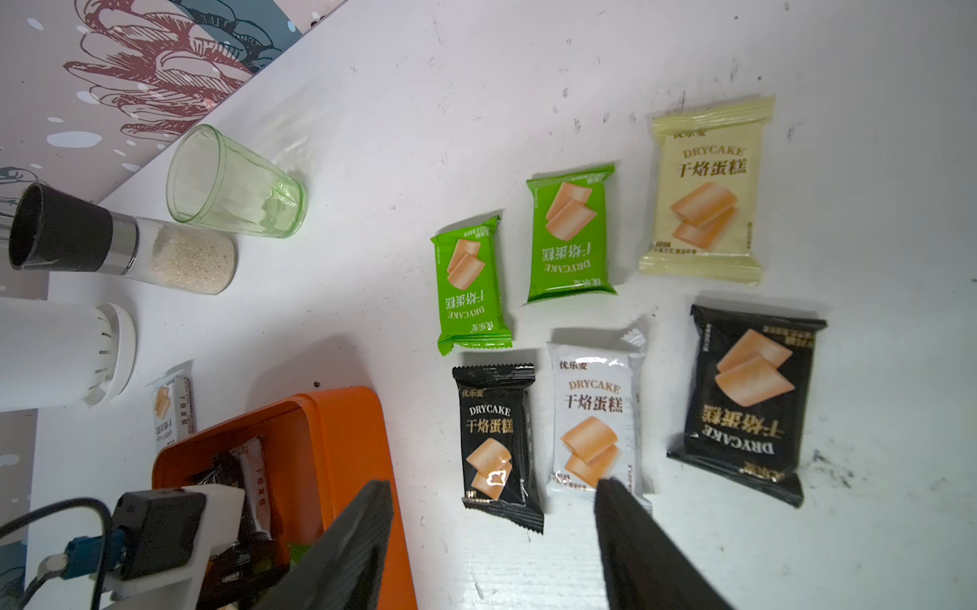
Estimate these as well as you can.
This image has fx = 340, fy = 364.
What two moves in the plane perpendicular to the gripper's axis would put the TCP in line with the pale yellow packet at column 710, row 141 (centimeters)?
right: 11.4 centimeters / up: 7.8 centimeters
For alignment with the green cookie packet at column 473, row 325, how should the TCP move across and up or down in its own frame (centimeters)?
left: 1.1 centimeters / down: 2.3 centimeters
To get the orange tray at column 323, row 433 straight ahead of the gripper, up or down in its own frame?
down
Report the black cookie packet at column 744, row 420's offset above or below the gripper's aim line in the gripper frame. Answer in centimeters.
down: 2.9 centimeters
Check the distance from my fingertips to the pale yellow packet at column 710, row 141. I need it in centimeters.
19.2 centimeters
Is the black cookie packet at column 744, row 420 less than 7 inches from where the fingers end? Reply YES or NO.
YES
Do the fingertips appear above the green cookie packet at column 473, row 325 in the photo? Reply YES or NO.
NO
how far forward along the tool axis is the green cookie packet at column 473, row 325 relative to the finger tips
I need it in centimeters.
12.9 centimeters
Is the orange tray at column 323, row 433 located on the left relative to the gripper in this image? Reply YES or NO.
YES
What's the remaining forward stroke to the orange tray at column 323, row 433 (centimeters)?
9.0 centimeters
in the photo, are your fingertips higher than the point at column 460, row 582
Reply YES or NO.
YES
